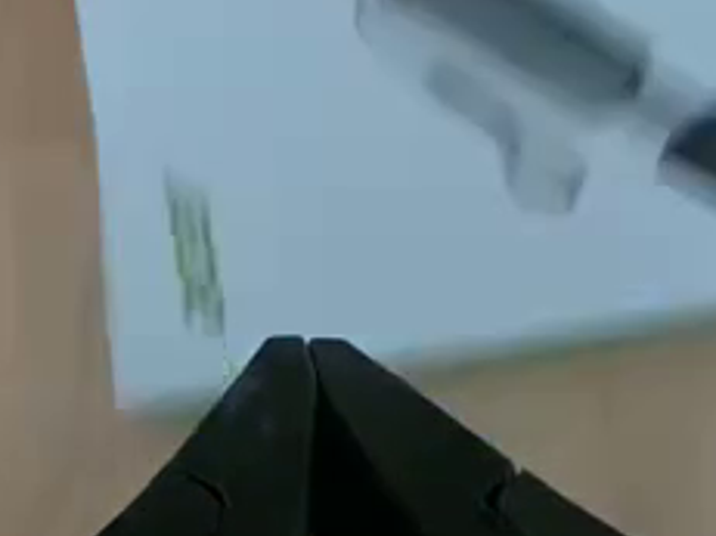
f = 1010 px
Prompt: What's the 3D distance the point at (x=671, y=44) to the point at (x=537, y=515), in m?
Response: 0.112 m

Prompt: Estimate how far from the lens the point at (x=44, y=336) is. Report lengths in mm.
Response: 143 mm

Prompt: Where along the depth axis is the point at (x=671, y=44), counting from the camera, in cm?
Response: 16.3 cm

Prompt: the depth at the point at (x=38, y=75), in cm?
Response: 14.8 cm

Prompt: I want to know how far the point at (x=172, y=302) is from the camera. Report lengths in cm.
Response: 14.5 cm

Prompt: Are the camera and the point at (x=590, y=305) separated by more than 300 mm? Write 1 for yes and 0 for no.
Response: 0

